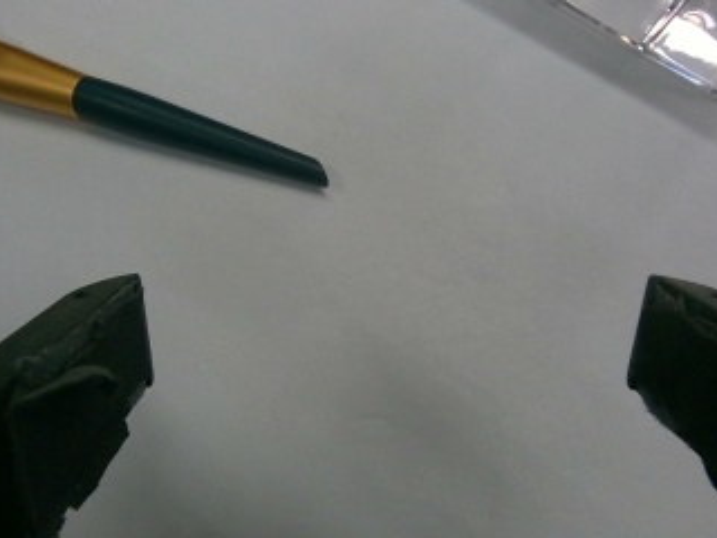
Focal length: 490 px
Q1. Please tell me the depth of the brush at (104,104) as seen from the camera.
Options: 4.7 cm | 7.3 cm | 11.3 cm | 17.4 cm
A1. 17.4 cm

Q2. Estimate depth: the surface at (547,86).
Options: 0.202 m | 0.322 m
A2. 0.202 m

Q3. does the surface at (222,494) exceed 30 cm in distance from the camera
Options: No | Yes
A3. No

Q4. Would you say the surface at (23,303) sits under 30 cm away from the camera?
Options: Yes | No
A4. Yes

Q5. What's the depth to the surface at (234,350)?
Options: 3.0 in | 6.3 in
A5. 6.3 in

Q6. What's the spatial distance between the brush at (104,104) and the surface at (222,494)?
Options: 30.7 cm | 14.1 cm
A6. 14.1 cm

